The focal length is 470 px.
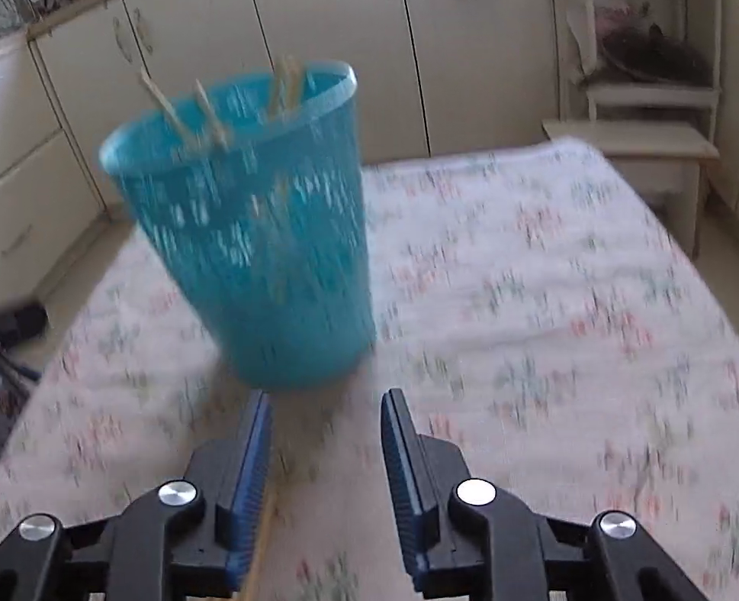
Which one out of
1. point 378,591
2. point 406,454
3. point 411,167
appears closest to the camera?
point 406,454

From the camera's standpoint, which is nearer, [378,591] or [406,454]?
[406,454]

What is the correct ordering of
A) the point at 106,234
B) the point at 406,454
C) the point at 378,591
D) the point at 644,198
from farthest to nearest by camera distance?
the point at 106,234 > the point at 644,198 > the point at 378,591 > the point at 406,454

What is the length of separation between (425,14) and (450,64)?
0.479 ft

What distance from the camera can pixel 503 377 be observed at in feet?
0.851

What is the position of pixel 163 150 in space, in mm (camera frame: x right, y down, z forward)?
(-119, -88, 246)

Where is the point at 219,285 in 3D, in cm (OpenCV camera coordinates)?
(-7.1, -0.7, 21.5)

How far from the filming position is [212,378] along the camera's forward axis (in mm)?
294

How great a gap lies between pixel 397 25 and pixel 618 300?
39.50 inches

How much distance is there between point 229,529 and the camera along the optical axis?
2.83 inches

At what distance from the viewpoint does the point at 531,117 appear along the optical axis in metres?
1.144

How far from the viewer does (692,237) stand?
2.844 feet

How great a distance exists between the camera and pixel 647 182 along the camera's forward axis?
83.3 centimetres

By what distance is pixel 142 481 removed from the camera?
0.235 metres

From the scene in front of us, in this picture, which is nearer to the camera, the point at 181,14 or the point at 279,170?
the point at 279,170

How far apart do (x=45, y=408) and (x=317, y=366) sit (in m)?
0.216

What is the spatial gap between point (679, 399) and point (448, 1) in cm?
107.3

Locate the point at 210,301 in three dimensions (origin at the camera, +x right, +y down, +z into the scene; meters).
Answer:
(-0.079, 0.001, 0.226)

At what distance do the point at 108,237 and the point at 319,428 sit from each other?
4.900ft

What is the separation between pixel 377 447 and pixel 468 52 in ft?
3.586

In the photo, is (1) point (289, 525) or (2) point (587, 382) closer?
(1) point (289, 525)

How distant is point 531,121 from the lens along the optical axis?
115.5 cm

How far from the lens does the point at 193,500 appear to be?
0.074m
